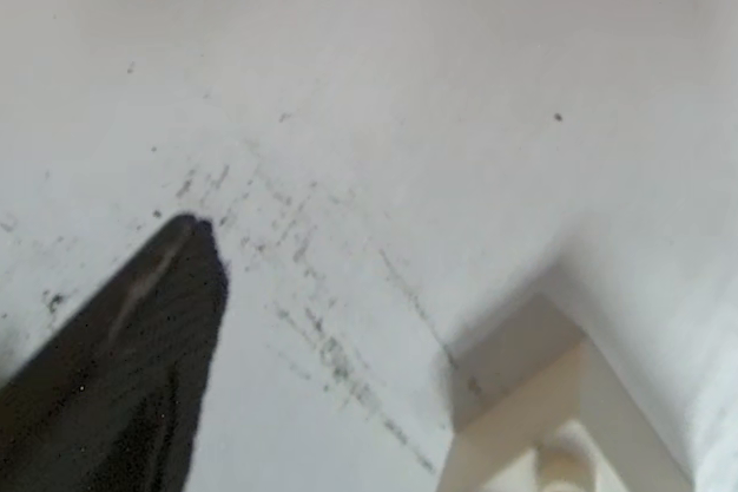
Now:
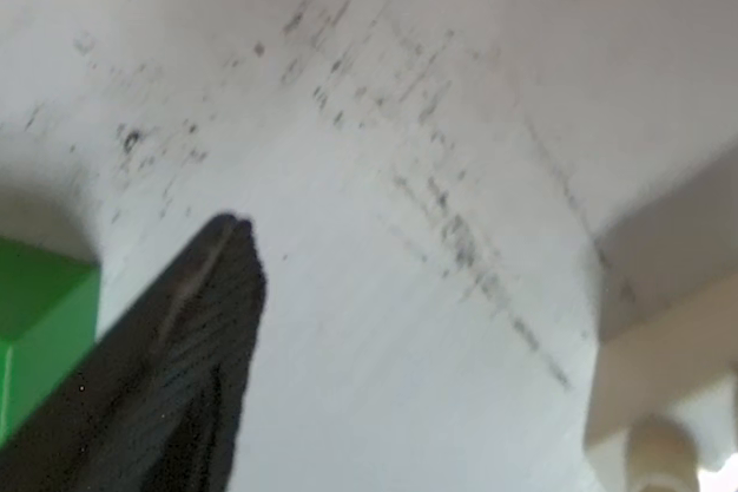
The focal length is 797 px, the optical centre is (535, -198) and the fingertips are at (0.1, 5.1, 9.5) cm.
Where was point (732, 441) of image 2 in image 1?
out of view
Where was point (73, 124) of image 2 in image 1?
[4, 294]
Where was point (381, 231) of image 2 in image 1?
[270, 357]
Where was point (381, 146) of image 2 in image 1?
[264, 285]
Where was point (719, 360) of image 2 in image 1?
[526, 439]
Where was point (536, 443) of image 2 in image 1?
out of view
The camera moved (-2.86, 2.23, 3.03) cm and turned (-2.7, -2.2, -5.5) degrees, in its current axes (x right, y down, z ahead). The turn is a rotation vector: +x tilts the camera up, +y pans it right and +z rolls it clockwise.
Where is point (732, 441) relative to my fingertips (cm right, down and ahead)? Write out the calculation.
In image 1: out of view, so can't triangulate
Depth by eye ≈ 9.8 cm
Right of the camera ≈ 2.4 cm
Down from the camera ≈ 7.3 cm
Offset = (right, down, depth) - fingertips = (2.4, 7.3, 9.8) - (0.1, 5.1, 9.5) = (2.3, 2.2, 0.3) cm
Would the fingertips close on that exact spot? no
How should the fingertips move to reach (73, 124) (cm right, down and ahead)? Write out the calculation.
In image 1: (4, 294)
Lens distortion: small, but non-square pixels can throw off triangulation
Depth by eye ≈ 13.8 cm
Right of the camera ≈ -8.0 cm
Down from the camera ≈ 5.2 cm
Offset = (right, down, depth) - fingertips = (-8.0, 5.2, 13.8) - (0.1, 5.1, 9.5) = (-8.1, 0.1, 4.3) cm
Would the fingertips close on that exact spot? no
